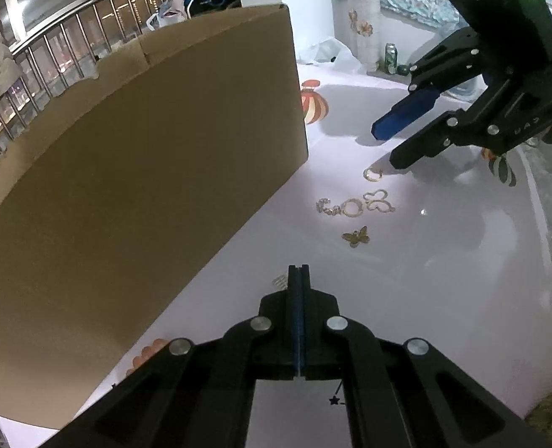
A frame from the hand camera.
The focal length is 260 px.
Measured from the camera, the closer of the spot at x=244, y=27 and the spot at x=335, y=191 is the spot at x=244, y=27.
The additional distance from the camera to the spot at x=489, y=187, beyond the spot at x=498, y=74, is 5 cm.
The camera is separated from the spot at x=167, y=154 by 10 cm.
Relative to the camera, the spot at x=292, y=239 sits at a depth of 16 cm.
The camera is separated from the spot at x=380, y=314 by 12 cm.
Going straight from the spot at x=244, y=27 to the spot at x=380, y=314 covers 16 cm.
